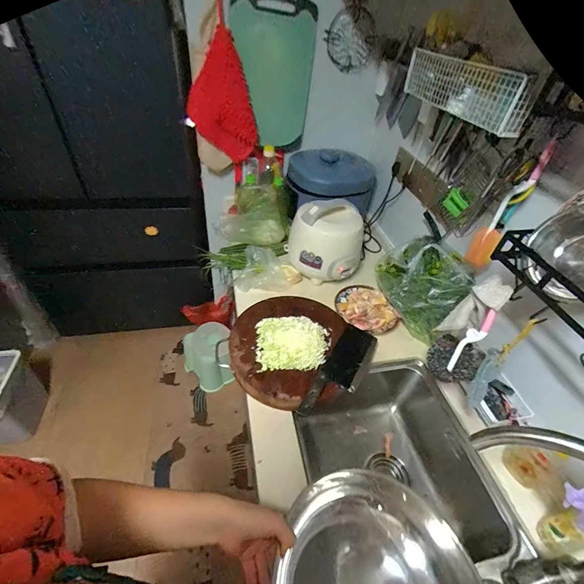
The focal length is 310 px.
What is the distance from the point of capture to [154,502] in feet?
1.308

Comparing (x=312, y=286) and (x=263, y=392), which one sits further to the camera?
(x=312, y=286)

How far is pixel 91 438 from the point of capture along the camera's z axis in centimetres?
147.8

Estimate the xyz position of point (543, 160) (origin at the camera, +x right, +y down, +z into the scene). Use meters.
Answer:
(0.462, -0.240, 0.574)

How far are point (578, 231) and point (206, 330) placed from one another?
58.07 inches

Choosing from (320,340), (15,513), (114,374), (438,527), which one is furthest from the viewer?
(114,374)

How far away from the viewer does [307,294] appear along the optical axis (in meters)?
1.025

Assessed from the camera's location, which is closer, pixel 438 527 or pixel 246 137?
pixel 438 527

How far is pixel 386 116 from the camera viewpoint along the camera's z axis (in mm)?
1120

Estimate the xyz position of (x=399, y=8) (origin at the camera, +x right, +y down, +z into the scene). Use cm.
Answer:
(32.7, -85.9, 94.7)

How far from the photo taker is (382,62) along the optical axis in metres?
1.053

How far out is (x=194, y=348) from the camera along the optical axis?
1.627 metres

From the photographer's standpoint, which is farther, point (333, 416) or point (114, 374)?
point (114, 374)

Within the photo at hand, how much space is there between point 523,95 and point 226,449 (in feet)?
5.034

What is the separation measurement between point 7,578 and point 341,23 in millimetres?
1306

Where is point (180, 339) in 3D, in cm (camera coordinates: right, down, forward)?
(-60.9, 26.1, 171.6)

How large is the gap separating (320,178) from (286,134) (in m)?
0.228

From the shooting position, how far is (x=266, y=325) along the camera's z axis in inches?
31.64

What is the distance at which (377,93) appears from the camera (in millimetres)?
1114

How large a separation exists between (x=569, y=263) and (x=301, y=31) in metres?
0.961

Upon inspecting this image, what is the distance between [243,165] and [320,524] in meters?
1.122

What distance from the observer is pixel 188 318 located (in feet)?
5.679

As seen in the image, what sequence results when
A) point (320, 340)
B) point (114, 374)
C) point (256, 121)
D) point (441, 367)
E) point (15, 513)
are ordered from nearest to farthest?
point (15, 513) < point (441, 367) < point (320, 340) < point (256, 121) < point (114, 374)
